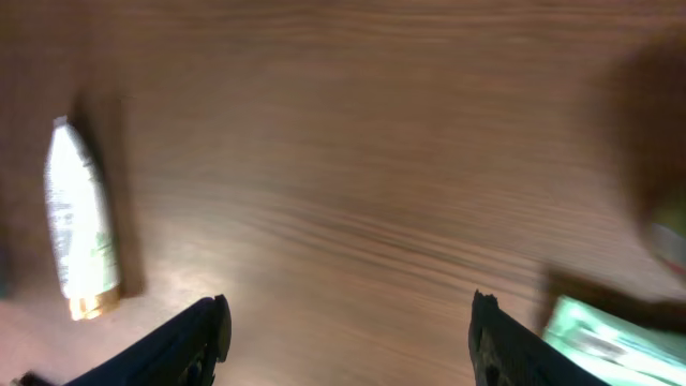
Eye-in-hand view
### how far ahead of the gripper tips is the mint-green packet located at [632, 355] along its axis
0.068 metres.

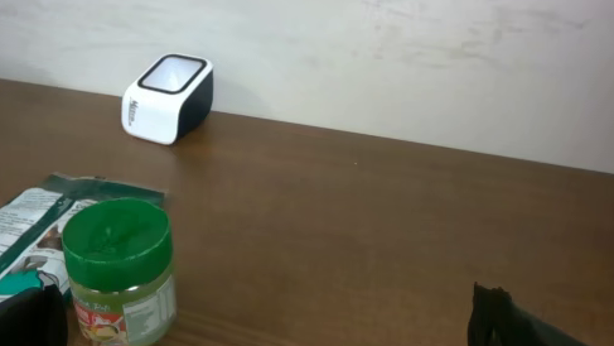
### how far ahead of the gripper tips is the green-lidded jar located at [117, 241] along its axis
0.133 metres.

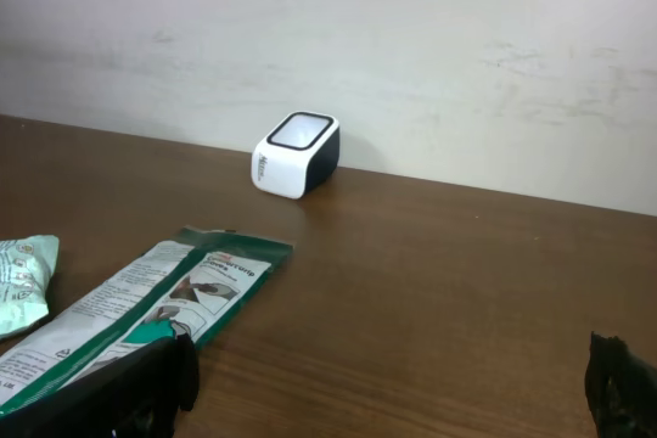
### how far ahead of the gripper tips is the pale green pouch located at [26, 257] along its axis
0.200 metres.

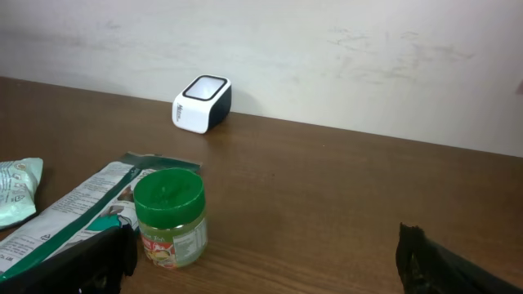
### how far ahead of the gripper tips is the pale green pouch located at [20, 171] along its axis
0.200 metres.

